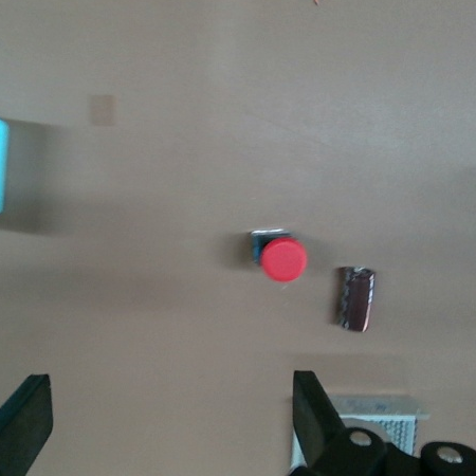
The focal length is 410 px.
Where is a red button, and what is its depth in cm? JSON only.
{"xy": [285, 256], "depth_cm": 34.6}
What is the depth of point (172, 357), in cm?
43.4
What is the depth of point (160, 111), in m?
0.398
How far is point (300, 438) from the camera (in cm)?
13.8
